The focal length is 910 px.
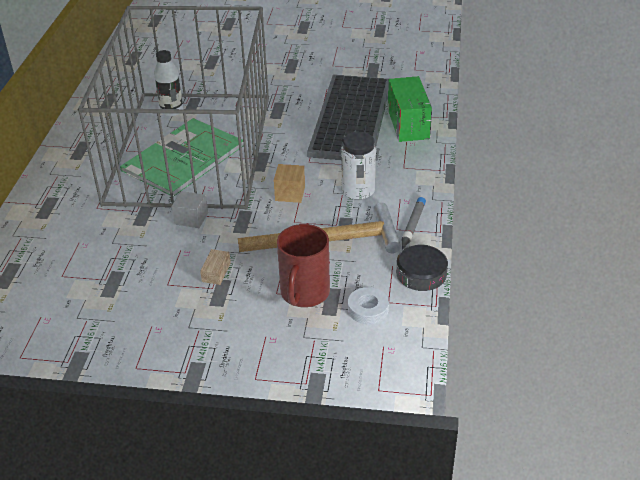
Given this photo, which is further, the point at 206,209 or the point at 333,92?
the point at 333,92

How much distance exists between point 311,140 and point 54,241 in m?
0.536

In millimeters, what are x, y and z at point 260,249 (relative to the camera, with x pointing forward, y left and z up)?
(1581, 104, -17)

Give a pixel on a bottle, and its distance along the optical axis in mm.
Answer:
(167, 83), 1868 mm

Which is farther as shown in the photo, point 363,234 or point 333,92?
point 333,92

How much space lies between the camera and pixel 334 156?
178.0cm

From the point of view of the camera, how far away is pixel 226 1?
2.319 m

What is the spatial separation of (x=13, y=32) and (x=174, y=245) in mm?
2263

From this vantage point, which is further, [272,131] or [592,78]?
[592,78]

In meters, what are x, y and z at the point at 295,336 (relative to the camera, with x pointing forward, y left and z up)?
(1.431, 0.039, -0.152)

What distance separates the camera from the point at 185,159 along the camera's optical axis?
1778 mm

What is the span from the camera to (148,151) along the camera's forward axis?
180.1 centimetres

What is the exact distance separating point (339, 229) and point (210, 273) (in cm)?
24.1

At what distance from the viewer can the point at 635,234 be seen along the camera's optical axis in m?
2.521

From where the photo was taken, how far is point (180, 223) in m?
1.640

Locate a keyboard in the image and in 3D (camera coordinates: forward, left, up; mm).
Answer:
[348, 113], at (1881, -59, 262)

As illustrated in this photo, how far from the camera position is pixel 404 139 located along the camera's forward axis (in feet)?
5.987

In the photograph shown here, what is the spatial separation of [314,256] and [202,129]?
1.840 feet

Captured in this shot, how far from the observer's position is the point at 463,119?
2.975 m
